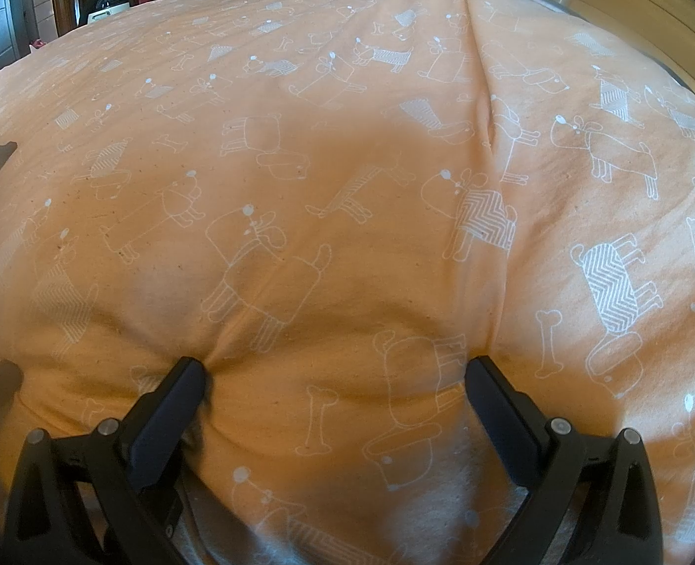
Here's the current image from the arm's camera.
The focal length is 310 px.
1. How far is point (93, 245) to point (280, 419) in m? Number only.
0.146
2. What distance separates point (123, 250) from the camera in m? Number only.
0.145
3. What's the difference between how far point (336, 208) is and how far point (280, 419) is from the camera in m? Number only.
0.028
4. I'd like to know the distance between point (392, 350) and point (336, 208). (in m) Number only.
0.080
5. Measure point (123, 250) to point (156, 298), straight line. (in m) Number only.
0.039
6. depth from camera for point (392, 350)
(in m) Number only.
0.146
